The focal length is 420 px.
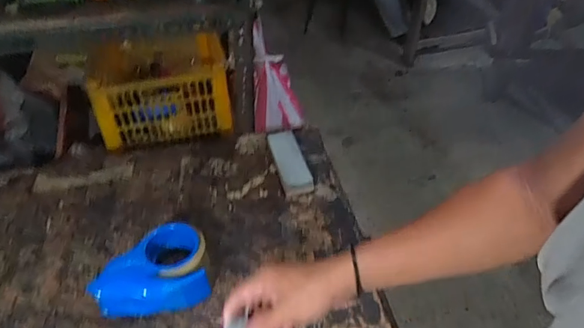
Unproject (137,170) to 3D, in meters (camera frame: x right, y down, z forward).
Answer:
(-0.294, 0.012, 0.802)

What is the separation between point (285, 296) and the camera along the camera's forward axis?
1.442 ft

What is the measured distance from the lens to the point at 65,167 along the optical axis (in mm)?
842

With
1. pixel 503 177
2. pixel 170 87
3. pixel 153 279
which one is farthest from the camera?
pixel 170 87

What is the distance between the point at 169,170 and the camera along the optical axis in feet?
2.603

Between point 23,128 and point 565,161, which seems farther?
point 23,128

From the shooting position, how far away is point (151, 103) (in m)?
0.901

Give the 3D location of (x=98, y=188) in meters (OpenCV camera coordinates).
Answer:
(-0.348, 0.044, 0.757)

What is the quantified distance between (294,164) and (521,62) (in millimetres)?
1799

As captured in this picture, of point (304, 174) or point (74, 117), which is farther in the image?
point (74, 117)

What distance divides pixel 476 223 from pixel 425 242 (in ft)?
0.173

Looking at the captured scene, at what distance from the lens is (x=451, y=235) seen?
0.429 m

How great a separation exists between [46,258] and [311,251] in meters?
0.424

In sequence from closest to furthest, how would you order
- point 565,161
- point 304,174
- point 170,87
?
point 565,161, point 304,174, point 170,87

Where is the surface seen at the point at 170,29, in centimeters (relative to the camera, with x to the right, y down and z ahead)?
(-20.9, -23.2, 72.2)

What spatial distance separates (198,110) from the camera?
0.939 metres

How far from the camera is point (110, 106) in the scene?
86.2cm

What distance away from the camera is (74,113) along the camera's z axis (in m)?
1.179

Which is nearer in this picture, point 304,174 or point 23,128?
point 304,174

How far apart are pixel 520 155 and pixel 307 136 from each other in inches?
60.83

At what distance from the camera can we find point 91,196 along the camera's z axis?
75.0cm

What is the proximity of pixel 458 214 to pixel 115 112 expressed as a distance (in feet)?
2.374

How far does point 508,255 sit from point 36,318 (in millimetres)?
604
